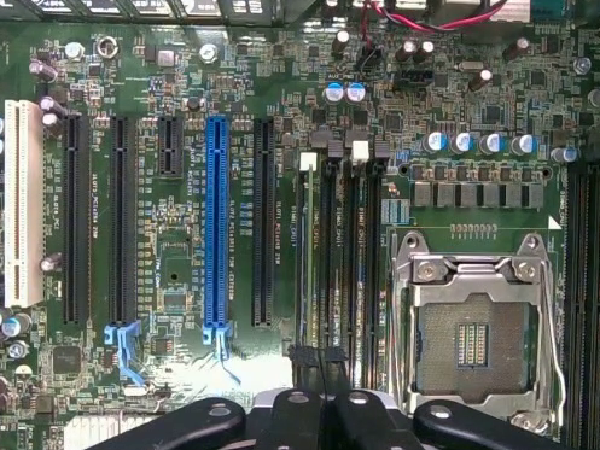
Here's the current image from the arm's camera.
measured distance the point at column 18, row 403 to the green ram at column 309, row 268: 14.4 cm
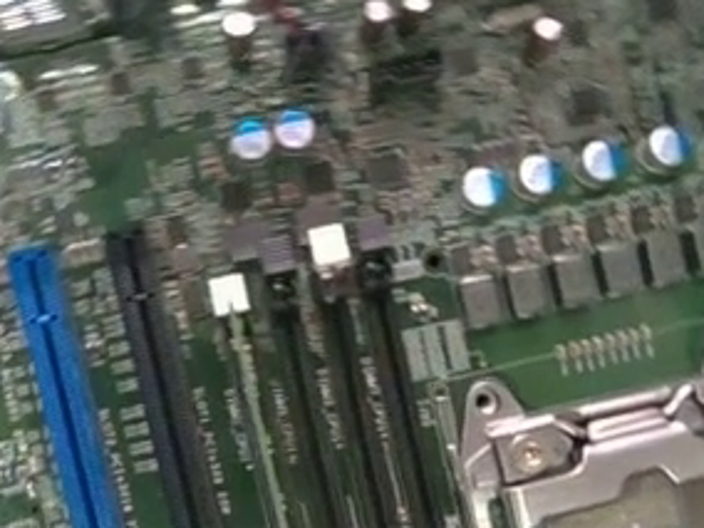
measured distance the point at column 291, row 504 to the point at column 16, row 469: 6.0 cm
